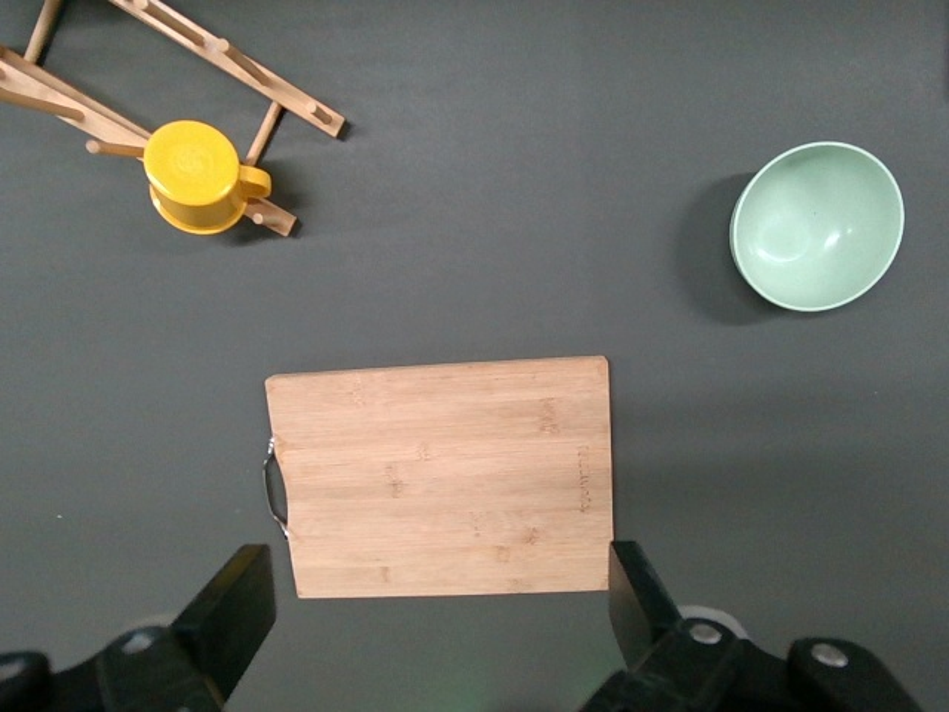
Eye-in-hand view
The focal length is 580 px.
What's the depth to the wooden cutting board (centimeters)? 56.3 cm
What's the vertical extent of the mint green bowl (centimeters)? 5.1 cm
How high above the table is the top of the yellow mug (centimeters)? 11.6 cm
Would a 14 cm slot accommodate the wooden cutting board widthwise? no
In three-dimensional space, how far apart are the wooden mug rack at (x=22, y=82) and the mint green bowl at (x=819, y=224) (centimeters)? 67.6 cm
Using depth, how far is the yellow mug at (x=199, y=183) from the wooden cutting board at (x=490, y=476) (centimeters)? 35.8 cm
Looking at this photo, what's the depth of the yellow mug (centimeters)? 43.6 cm
